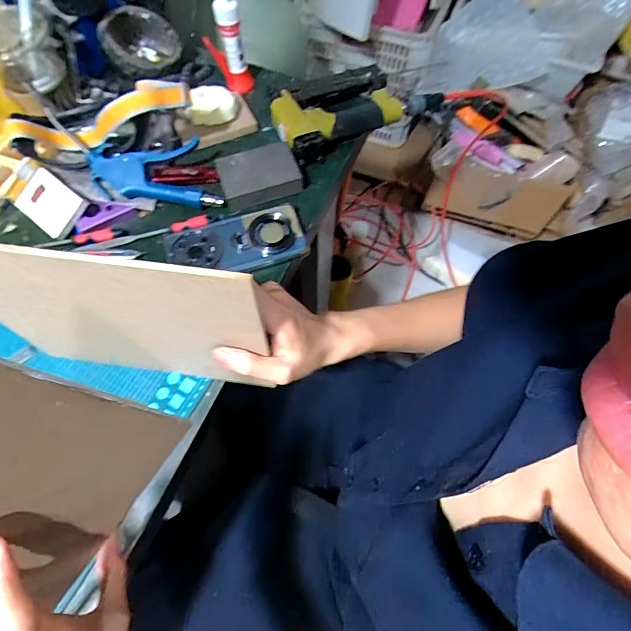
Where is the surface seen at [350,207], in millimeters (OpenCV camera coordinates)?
(134, -407, 1416)

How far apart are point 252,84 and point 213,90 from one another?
73 mm

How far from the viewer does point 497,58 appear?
976mm

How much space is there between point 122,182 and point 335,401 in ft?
1.336

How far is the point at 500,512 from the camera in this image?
0.699 feet

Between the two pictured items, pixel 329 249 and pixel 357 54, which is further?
pixel 357 54

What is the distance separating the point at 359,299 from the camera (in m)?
1.468

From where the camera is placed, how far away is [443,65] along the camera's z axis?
1030 millimetres

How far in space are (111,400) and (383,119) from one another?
0.503m

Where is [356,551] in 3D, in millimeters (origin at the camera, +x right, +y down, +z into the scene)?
(40, 227, 360)

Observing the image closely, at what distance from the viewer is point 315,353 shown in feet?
1.124

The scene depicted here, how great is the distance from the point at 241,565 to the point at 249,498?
78mm

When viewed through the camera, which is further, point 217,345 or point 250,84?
point 250,84

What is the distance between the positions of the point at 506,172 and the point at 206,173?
0.857m

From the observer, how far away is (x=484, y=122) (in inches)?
37.85

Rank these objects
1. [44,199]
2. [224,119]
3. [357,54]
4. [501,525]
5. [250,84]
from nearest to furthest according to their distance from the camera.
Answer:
[501,525] → [44,199] → [224,119] → [250,84] → [357,54]

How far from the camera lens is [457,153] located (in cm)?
101.3

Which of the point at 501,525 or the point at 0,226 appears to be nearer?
the point at 501,525

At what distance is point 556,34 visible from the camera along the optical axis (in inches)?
37.74

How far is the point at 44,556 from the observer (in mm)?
237

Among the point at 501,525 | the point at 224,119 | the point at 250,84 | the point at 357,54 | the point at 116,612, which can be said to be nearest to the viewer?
the point at 501,525

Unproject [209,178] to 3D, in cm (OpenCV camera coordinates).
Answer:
(-13.9, -18.1, 49.4)

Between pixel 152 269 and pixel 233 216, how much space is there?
0.264 meters
